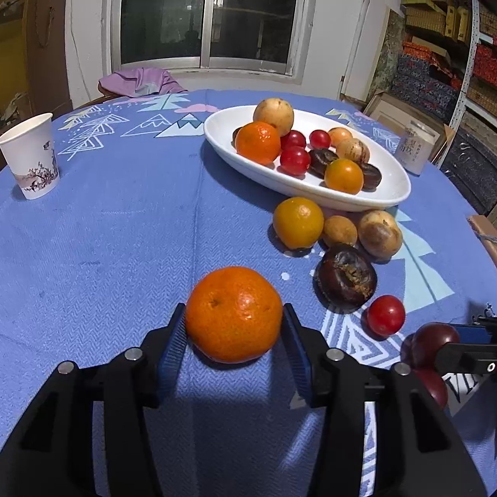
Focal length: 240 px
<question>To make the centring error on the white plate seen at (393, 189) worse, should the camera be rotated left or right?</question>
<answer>left</answer>
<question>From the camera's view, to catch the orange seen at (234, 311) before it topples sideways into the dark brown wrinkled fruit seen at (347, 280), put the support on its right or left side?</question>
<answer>right</answer>
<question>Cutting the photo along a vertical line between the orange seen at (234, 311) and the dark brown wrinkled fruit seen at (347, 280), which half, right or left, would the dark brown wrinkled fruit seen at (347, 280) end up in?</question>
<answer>right</answer>
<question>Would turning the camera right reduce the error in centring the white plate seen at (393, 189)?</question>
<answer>yes</answer>
